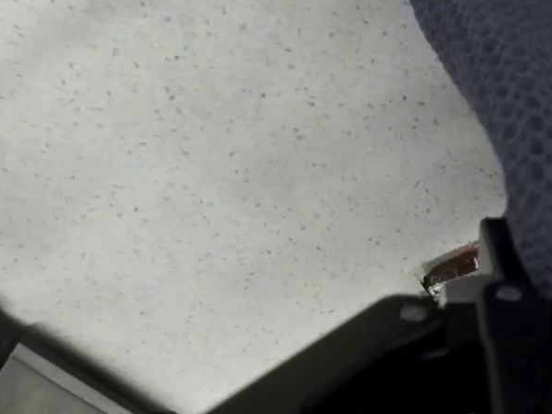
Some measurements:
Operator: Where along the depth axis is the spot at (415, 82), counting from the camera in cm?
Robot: 28.7 cm
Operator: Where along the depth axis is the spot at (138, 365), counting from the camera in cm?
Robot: 46.4 cm
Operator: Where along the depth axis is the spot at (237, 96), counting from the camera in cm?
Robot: 30.8 cm
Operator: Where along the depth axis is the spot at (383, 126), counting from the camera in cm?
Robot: 30.5 cm
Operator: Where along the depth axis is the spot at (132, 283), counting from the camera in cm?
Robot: 40.8 cm
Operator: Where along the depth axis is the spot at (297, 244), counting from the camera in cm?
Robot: 36.6 cm
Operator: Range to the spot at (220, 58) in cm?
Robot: 29.6 cm
